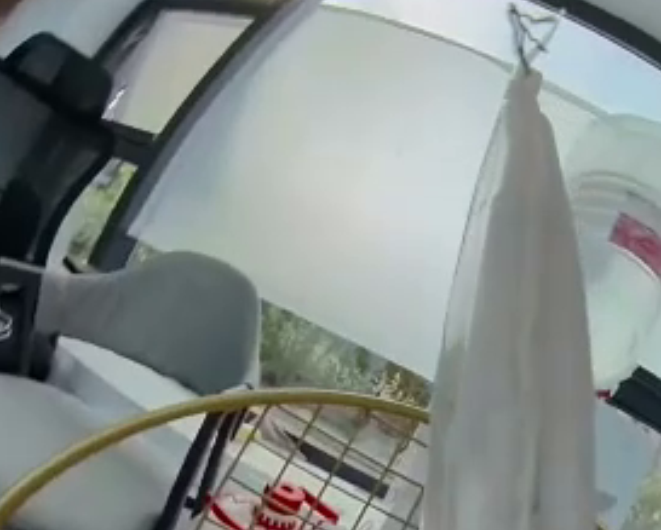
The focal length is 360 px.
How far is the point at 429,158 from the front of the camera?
1264 mm

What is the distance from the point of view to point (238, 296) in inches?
30.91

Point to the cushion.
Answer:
(512, 400)

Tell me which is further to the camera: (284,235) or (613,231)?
(284,235)

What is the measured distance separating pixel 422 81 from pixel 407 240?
25.93 inches

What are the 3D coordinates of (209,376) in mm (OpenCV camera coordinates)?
(-240, 200, 708)

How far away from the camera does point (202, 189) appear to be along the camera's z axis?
1.487 meters

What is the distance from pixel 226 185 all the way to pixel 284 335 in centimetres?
61.5

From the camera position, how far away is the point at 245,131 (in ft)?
4.975

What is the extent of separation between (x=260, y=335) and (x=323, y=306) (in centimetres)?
48.2

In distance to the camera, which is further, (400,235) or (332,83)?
(332,83)

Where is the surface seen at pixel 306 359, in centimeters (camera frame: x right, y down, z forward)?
(-8.4, 29.2, 117.2)

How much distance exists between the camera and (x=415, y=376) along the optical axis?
1.048 metres

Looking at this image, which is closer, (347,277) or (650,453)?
(650,453)

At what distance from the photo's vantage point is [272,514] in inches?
18.70

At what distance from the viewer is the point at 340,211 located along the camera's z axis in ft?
4.223

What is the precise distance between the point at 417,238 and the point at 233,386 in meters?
0.744

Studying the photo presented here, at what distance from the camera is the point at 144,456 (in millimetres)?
567
